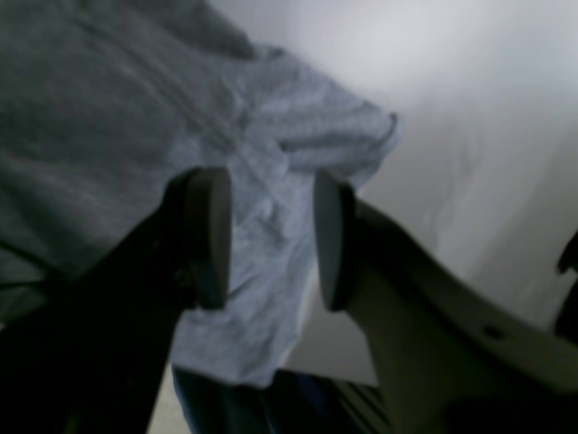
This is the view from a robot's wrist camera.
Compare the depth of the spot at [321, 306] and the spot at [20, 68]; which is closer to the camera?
The spot at [20, 68].

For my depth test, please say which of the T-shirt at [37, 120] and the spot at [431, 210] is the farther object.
The spot at [431, 210].

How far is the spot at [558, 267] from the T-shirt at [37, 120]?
62 cm.

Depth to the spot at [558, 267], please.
49 cm.

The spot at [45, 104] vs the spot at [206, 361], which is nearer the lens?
The spot at [45, 104].

